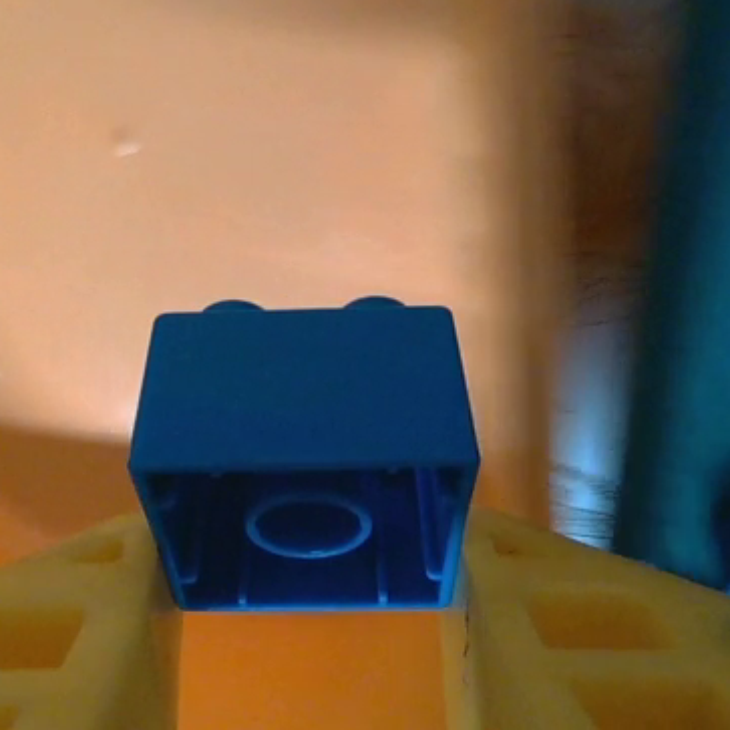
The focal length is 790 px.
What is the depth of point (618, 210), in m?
0.140
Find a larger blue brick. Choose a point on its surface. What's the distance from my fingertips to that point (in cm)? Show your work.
Where the fingertips would meet: pixel (307, 547), depth ≈ 9.3 cm
Larger blue brick: pixel (306, 455), depth ≈ 6.6 cm
Forward = object depth - fingertip depth = 6.6 - 9.3 = -2.7 cm
Right of the fingertips ≈ 0.0 cm
Down from the fingertips ≈ -1.8 cm
Distance = sqrt(forward^2 + right^2 + down^2) = sqrt((-2.7)^2 + 0.0^2 + (-1.8)^2) = 3.2 cm
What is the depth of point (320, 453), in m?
0.066
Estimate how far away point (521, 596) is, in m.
0.070
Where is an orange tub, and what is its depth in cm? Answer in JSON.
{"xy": [39, 59], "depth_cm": 16.2}
